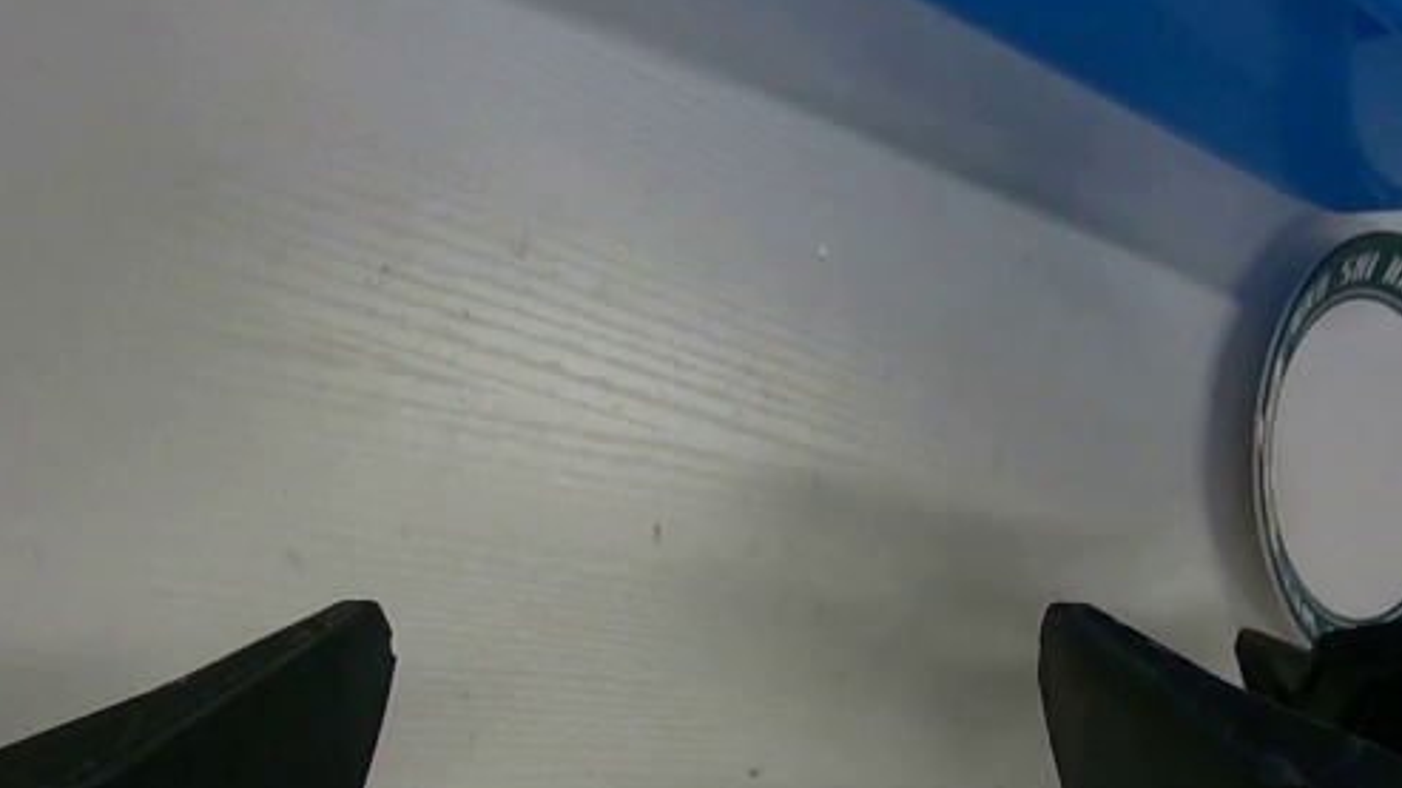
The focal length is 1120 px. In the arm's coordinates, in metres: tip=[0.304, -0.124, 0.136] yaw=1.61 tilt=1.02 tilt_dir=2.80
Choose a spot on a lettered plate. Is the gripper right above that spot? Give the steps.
Lettered plate: at (1380, 433)
Going straight down, the gripper lands at: (459, 588)
Gap right in the image ≈ 0.382 m
Gap up in the image ≈ 0.052 m
Image right, in the arm's axes = (cos(yaw), sin(yaw)) = (cos(1.61), sin(1.61)) = (-0.039, 0.999)
Image up, in the arm's axes = (-sin(yaw), cos(yaw)) = (-0.999, -0.039)
Move = gap right · image right + gap up · image up = 0.382 · (-0.039, 0.999) + 0.052 · (-0.999, -0.039) = (-0.067, 0.380) m
Target = tip + move = (0.304, -0.124) + (-0.067, 0.380) = (0.237, 0.256) m
Length of the move = √((-0.067)² + 0.380²) = 0.386 m
Lined up (within 0.02 m)? 0.386 ≥ 0.02, so no
